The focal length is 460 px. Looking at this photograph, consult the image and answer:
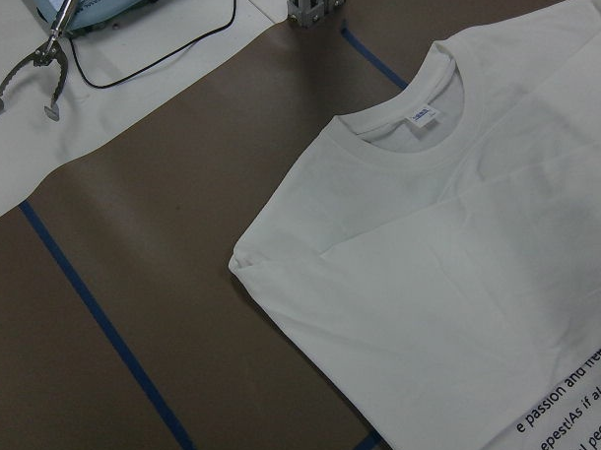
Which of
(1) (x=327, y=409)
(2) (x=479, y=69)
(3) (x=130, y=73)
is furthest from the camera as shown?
(3) (x=130, y=73)

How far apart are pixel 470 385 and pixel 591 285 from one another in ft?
0.482

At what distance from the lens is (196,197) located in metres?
0.474

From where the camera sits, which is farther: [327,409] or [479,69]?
[479,69]

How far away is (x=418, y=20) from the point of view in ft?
1.784

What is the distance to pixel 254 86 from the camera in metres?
0.520

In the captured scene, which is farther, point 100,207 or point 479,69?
point 479,69

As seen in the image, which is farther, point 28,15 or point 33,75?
point 28,15

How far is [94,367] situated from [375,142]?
1.155 feet

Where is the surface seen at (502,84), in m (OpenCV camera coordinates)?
(0.222, -0.155, 0.503)

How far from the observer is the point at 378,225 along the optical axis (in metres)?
0.451

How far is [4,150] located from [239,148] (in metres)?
0.370

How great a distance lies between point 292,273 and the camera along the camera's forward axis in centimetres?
43.7

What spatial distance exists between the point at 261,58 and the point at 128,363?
35.9 cm

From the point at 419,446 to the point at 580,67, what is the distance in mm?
434

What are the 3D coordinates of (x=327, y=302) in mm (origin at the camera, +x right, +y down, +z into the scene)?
(25, 72, 425)

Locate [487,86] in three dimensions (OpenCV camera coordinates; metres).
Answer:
(0.205, -0.153, 0.504)

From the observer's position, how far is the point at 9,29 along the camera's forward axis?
2.337 ft

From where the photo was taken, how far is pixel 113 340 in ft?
1.390

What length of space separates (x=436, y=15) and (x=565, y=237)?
298 mm

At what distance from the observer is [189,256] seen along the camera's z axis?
1.477 ft

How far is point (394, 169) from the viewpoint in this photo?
47.3cm

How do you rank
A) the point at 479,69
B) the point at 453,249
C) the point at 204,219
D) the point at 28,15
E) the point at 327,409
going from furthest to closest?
the point at 28,15 > the point at 479,69 > the point at 204,219 > the point at 453,249 > the point at 327,409
